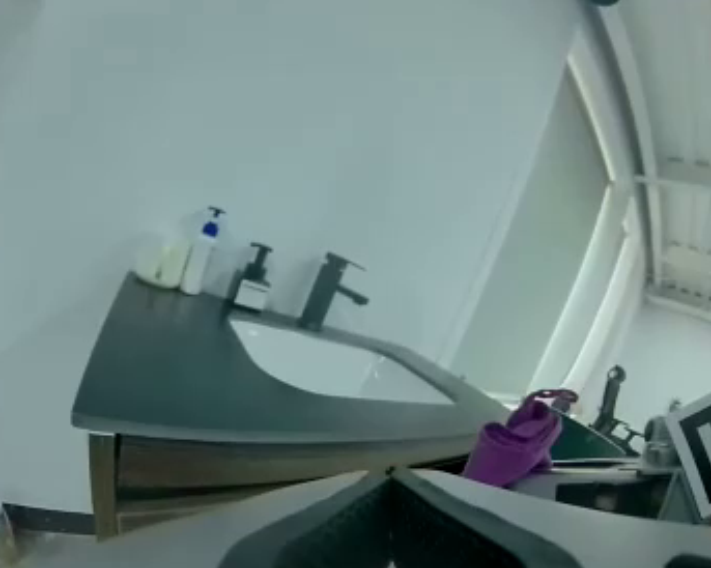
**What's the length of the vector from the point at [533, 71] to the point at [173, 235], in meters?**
1.434 meters

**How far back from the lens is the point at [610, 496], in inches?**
5.3 inches

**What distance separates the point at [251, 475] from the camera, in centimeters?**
26.1 centimeters

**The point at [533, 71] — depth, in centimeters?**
106.9 centimeters

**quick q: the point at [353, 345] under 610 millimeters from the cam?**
no

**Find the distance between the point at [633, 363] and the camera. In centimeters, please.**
331.0 centimeters

